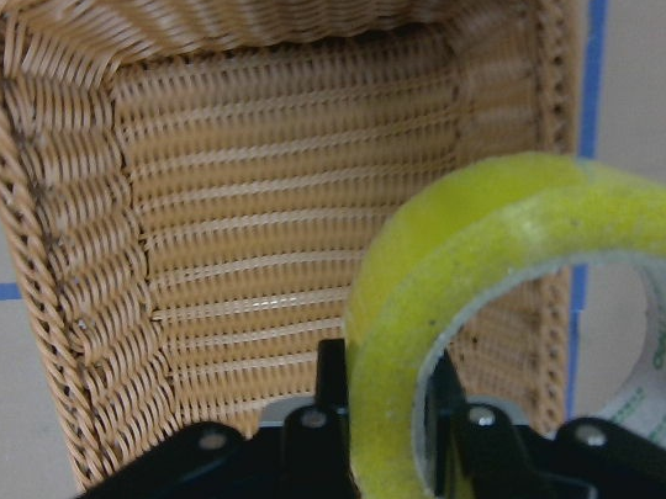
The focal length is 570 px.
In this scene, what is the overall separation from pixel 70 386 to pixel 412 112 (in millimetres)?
200

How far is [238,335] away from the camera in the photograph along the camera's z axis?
30.5 cm

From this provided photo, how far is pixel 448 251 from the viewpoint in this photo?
11.9 centimetres

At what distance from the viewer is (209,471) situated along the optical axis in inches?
3.92

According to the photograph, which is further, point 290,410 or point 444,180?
point 444,180

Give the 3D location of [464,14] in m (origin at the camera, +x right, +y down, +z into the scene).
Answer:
(0.059, -0.105, 0.253)

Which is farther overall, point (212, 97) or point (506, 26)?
point (212, 97)

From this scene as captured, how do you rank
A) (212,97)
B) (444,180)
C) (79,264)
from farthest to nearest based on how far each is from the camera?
(212,97), (79,264), (444,180)

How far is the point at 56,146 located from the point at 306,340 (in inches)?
6.12

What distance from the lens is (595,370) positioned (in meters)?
0.348

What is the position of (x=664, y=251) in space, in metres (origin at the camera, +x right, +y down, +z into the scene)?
(0.070, 0.001, 0.121)

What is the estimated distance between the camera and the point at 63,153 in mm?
238

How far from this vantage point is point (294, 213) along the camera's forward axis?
0.289 m

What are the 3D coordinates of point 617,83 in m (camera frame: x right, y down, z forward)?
(0.149, -0.087, 0.296)

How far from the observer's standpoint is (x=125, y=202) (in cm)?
27.4

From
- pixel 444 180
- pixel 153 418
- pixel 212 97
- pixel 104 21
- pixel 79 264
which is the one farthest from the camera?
pixel 153 418

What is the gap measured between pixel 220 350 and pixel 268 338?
1.03 inches

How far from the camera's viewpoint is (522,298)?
266 mm

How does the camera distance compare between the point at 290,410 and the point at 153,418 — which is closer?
the point at 290,410

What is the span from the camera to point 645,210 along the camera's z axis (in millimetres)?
119

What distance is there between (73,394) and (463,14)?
24.0cm

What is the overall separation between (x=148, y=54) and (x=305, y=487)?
0.730 ft

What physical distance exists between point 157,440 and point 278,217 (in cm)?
13.3
